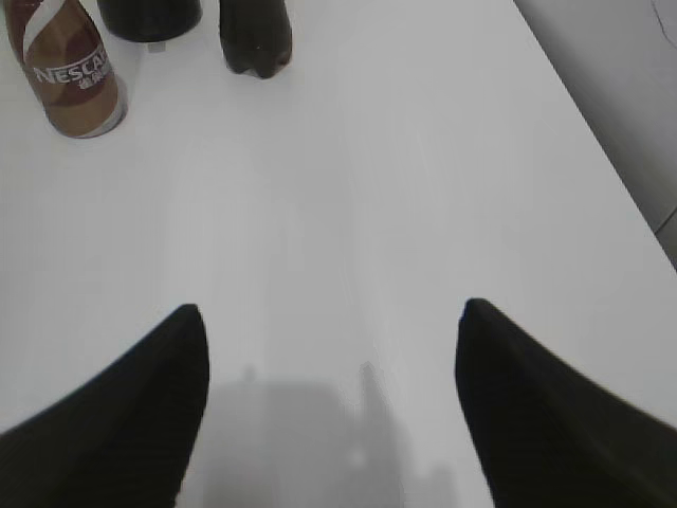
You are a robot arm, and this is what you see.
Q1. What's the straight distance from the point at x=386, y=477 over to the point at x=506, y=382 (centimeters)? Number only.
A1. 20.5

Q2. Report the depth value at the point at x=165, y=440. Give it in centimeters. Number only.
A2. 9.3

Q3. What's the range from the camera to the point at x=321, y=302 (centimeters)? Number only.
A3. 33.4

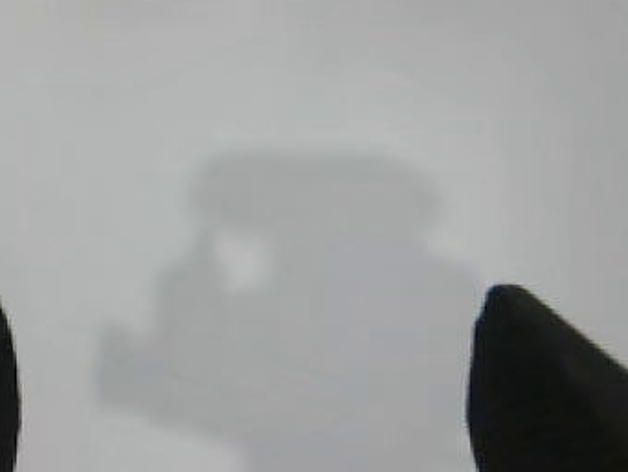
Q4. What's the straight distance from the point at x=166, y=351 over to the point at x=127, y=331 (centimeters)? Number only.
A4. 1.3

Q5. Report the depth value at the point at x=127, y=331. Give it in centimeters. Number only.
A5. 25.3

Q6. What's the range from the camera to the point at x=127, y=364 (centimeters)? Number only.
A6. 25.1

